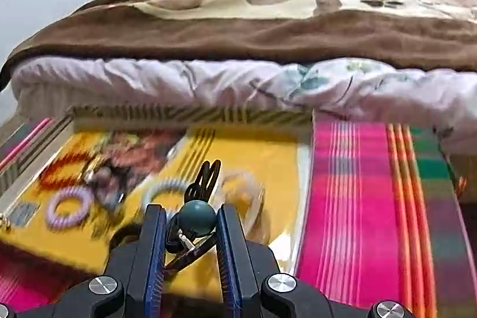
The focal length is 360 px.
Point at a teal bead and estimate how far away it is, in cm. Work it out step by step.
Pixel: (195, 217)
Opposite edges: (197, 200), (197, 237)
Size in the image = 237 - 200 = 37 px
True size ≈ 1.3 cm
Distance from the camera = focal length · true size / size in the image = 360 · 1.3 / 37 = 12.6 cm
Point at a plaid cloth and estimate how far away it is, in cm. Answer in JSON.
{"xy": [384, 233], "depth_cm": 25.8}
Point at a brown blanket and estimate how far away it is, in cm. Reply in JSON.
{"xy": [468, 11], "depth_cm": 81.9}
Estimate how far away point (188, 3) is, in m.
1.011
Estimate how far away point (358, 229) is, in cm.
26.9
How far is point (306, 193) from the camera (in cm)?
31.5
